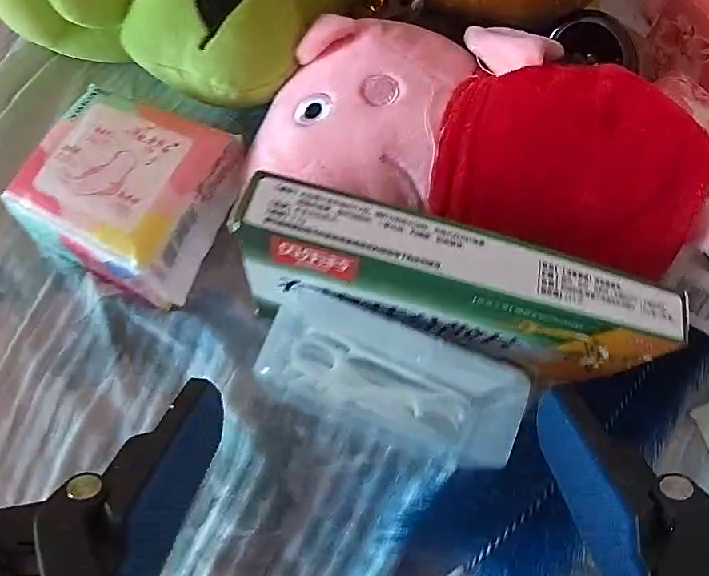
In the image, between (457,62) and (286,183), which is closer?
(286,183)

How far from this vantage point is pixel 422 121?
15.9cm

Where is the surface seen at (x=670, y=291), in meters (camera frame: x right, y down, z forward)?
(0.095, 0.002, 0.126)

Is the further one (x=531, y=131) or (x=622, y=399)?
(x=622, y=399)

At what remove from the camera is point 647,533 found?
0.06m

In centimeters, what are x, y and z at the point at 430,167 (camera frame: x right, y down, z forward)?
(2.5, -4.0, 15.9)

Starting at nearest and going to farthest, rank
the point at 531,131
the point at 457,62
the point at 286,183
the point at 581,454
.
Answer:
the point at 581,454
the point at 286,183
the point at 531,131
the point at 457,62

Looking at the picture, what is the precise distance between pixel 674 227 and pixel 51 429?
0.24 m

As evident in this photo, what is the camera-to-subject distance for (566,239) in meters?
0.15

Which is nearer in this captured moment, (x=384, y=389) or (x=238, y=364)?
(x=384, y=389)

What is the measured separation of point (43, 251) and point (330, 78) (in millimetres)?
145

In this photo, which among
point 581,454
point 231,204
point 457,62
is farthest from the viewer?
point 231,204

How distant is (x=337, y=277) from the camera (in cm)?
13.3

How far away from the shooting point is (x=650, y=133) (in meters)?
0.13

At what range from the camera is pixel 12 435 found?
0.517 ft

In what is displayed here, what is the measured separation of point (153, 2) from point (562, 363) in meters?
0.20

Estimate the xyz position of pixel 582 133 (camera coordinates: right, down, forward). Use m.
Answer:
(0.073, -0.049, 0.140)

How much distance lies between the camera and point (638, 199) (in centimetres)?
13.7

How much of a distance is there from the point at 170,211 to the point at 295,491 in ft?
0.36

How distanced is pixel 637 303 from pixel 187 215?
149 millimetres

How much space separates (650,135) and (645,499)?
11.8cm

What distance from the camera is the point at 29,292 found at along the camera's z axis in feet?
0.59

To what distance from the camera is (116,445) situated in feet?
0.54
